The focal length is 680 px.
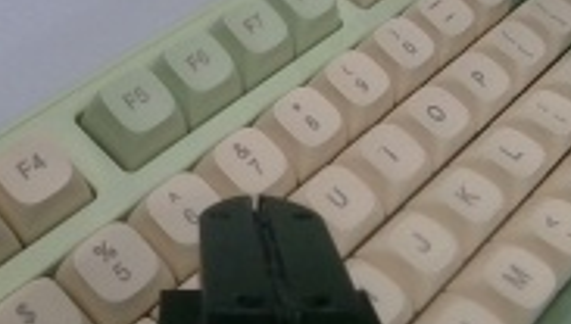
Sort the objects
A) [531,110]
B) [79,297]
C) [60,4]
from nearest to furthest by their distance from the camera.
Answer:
[79,297], [531,110], [60,4]

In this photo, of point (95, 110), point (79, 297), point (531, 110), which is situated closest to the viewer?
point (79, 297)

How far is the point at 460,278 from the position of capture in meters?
0.150

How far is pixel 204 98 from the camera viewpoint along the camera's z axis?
15.7 cm

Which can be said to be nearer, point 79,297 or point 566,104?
point 79,297

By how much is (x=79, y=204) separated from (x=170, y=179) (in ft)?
0.066

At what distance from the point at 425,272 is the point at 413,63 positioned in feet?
0.190

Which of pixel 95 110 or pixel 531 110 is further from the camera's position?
pixel 531 110

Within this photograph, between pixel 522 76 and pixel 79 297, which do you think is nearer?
pixel 79 297

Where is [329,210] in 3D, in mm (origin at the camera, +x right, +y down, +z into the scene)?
(9, 11, 149)

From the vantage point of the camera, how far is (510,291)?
0.481ft

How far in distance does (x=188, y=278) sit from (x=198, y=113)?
42 millimetres

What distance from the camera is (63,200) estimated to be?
0.135 metres

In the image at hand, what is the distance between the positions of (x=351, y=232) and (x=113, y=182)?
5.2 cm

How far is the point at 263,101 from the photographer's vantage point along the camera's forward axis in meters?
0.166

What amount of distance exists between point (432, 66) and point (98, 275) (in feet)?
0.341

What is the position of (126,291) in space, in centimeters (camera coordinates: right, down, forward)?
(-3.0, 2.5, 12.5)

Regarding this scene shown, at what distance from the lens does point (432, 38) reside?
189 millimetres

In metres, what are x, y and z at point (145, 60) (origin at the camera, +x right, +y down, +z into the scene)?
(-0.035, -0.025, 0.164)

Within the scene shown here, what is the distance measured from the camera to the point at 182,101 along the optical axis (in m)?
0.156

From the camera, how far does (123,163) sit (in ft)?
0.486

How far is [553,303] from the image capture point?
0.506 ft
